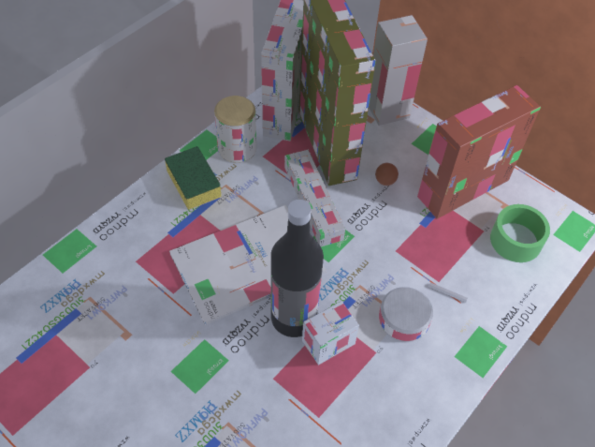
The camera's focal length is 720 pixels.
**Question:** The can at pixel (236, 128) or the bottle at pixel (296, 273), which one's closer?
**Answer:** The bottle

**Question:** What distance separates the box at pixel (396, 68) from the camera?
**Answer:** ~4.3 feet

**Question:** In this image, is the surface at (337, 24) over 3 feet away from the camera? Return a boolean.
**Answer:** True

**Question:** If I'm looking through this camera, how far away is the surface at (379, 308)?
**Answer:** ~3.9 feet

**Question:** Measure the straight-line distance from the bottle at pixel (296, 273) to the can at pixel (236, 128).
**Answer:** ~1.3 feet

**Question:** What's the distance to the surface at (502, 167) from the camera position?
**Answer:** ~4.2 feet

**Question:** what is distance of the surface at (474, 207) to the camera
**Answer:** ~4.3 feet

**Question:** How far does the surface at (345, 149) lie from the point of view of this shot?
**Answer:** ~4.1 feet

